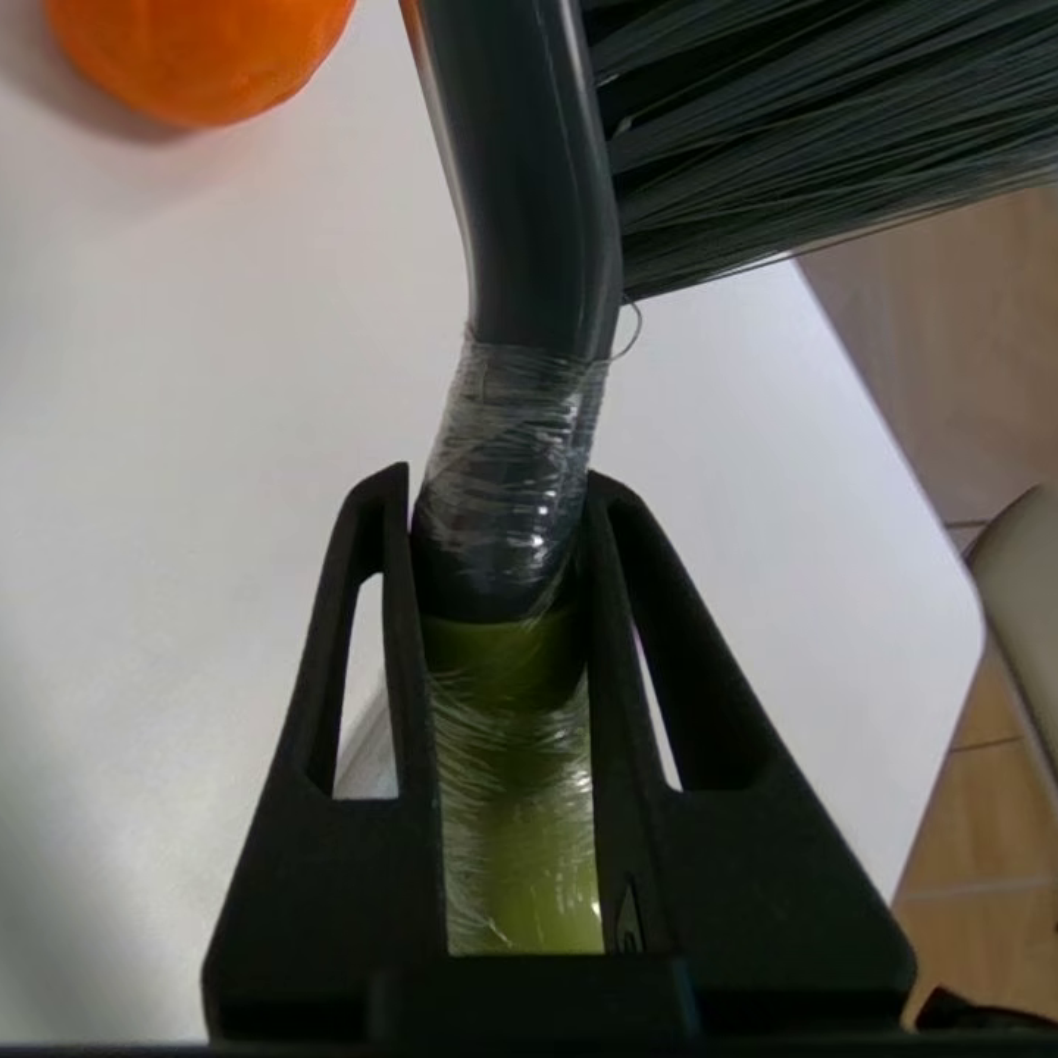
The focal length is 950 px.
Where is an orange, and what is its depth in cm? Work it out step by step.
Position in the image: (200, 60)
Opposite edges: (74, 63), (321, 63)
Size in pixels = 321 - 74 = 247 px
Actual size ≈ 6.0 cm
Depth = focal length × actual size / size in pixels = 950 × 6.0 / 247 = 23.1 cm
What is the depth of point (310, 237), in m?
0.280
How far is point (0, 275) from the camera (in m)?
0.224
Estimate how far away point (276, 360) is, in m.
0.262
